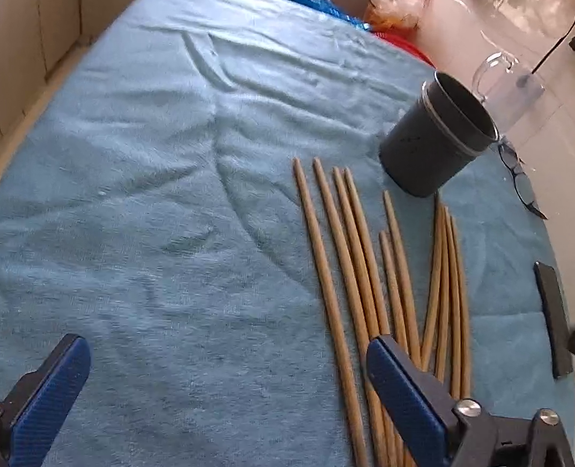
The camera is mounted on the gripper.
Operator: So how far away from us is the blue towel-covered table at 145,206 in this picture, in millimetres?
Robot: 191 mm.
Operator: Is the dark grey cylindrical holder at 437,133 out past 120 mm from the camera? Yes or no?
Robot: yes
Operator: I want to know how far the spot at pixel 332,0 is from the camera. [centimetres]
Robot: I'd estimate 116.0 cm.
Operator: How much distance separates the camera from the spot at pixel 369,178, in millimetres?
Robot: The spot at pixel 369,178 sits about 289 mm away.
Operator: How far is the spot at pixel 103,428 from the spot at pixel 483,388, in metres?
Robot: That's roughly 0.290 m.
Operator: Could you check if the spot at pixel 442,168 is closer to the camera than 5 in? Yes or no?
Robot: no
